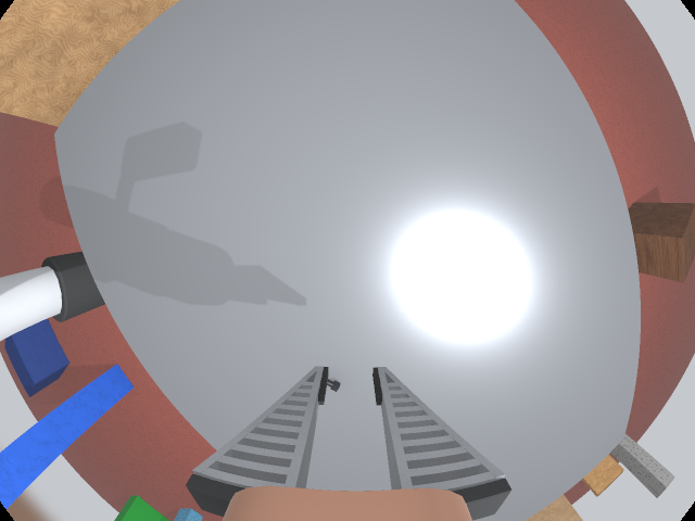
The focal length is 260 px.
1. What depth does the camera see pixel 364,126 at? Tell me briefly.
The camera is 19.6 cm from pixel 364,126.
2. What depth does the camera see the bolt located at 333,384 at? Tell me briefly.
The camera is 21.9 cm from the bolt located at 333,384.
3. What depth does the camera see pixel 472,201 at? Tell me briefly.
The camera is 20.6 cm from pixel 472,201.
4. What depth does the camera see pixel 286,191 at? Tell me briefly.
The camera is 20.2 cm from pixel 286,191.
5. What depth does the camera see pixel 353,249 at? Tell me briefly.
The camera is 20.9 cm from pixel 353,249.
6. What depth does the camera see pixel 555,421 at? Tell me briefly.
The camera is 25.0 cm from pixel 555,421.
